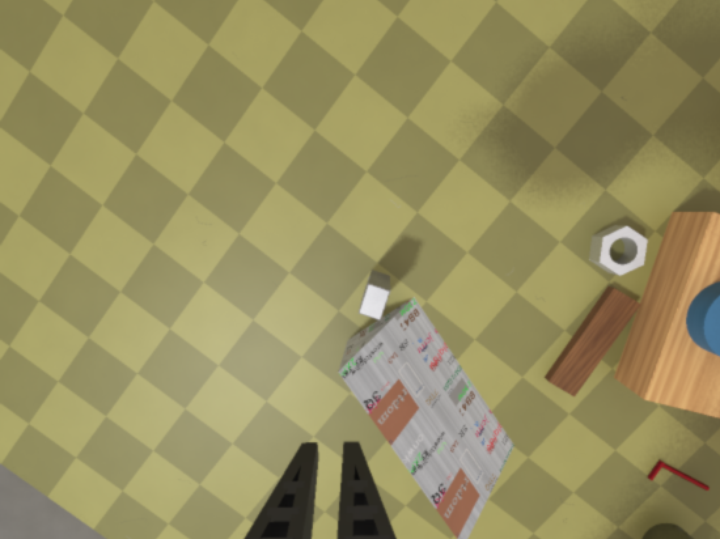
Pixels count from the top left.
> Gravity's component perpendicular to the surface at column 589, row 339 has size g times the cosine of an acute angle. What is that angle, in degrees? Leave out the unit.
1
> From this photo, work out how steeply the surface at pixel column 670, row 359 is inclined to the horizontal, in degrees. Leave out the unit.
0
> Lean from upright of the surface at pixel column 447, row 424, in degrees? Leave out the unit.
43
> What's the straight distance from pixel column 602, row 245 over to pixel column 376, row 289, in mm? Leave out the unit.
175
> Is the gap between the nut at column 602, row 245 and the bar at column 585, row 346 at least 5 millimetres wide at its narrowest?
yes
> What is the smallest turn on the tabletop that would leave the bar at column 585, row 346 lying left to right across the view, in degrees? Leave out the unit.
60
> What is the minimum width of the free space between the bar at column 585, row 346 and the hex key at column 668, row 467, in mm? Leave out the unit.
96
